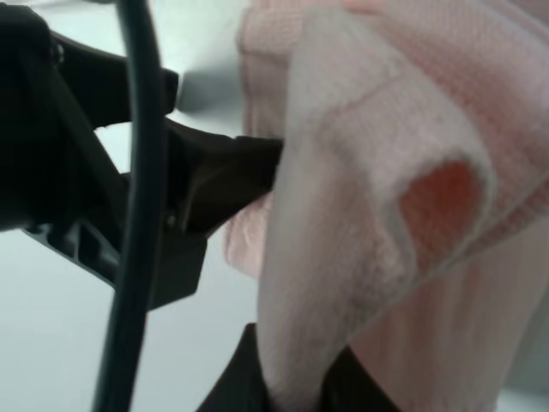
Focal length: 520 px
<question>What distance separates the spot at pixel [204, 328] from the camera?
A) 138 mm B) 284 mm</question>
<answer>B)</answer>
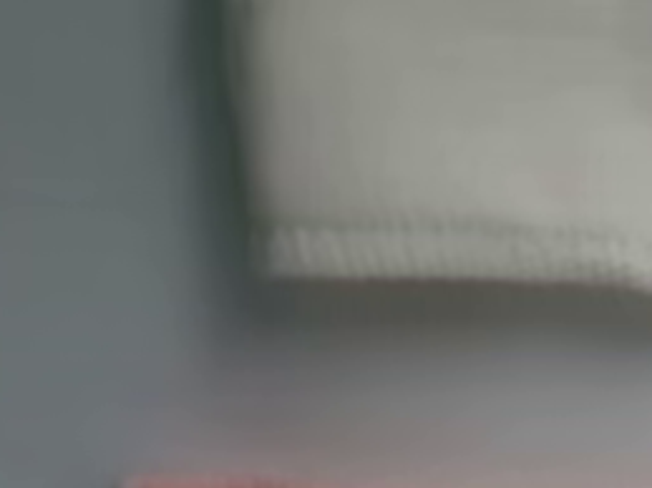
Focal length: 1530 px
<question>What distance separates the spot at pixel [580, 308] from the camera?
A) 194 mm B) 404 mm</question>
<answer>A)</answer>
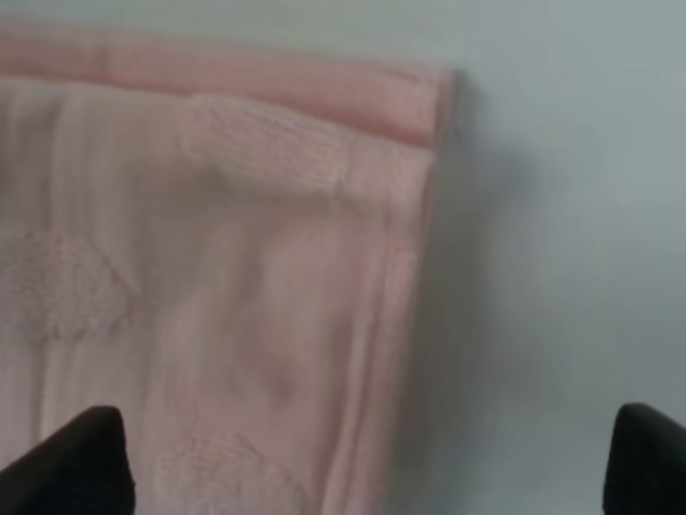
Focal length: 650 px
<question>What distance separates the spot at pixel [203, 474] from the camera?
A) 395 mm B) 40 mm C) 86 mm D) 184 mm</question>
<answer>D)</answer>
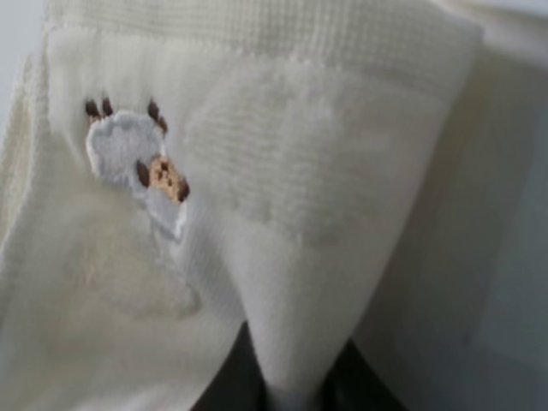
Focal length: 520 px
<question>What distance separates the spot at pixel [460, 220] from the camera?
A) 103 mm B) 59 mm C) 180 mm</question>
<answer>A)</answer>
